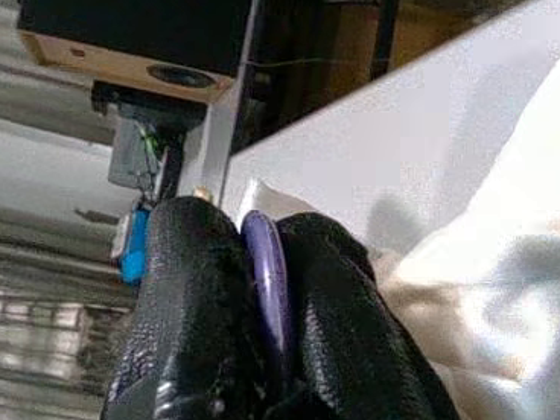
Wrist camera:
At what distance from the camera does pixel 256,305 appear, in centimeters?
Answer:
7.1
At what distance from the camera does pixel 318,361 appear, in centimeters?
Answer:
6.4
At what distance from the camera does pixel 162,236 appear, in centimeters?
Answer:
7.8
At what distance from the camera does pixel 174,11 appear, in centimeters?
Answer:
90.1
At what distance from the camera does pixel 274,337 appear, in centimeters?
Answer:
6.8
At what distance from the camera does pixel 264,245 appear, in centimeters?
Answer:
7.8
